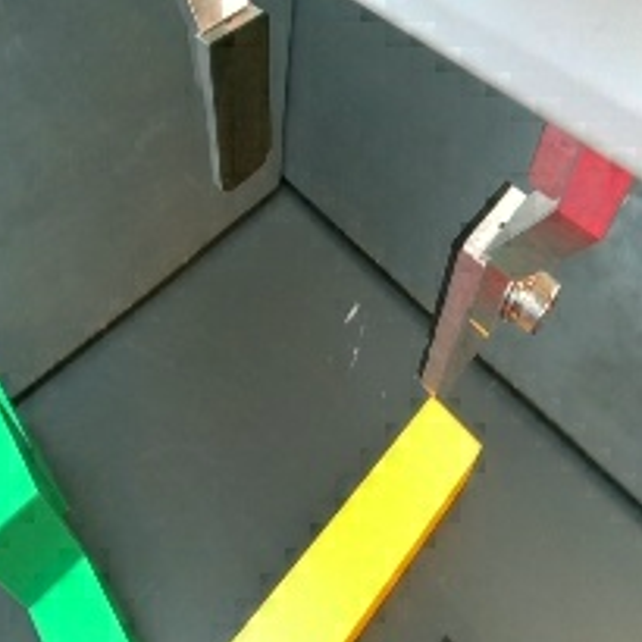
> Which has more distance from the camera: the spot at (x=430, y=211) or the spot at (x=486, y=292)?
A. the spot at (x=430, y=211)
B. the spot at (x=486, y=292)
A.
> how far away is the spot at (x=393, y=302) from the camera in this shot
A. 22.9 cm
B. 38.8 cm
B.
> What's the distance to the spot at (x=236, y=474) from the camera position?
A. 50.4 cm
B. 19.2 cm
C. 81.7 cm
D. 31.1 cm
D.
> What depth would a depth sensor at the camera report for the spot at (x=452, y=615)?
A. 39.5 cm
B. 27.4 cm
B.
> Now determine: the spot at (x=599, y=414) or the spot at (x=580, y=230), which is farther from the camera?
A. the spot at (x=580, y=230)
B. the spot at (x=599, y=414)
B.
